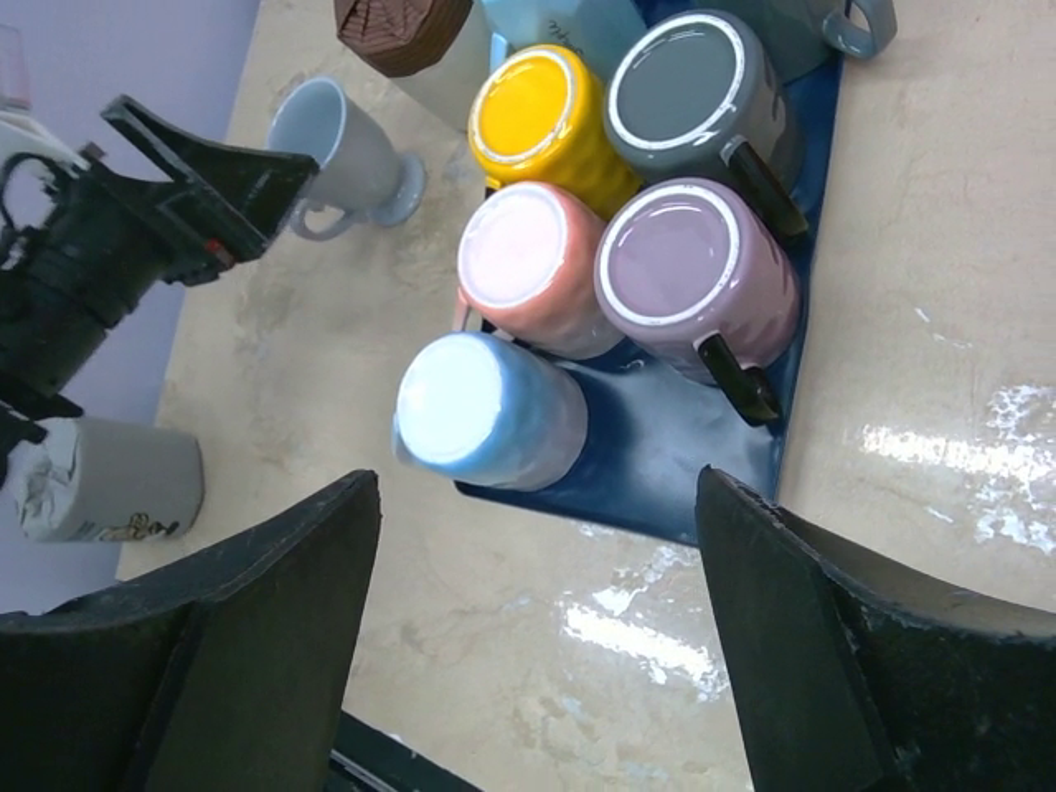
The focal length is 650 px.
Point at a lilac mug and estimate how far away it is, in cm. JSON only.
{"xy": [698, 284], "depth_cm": 29.5}
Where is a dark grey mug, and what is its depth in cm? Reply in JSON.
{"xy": [695, 99], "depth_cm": 31.1}
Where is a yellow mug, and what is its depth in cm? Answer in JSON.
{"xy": [537, 127], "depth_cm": 36.3}
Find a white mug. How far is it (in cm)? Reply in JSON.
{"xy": [372, 182], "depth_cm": 48.4}
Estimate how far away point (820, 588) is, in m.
0.082
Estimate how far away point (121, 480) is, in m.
0.544
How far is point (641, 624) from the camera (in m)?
0.372
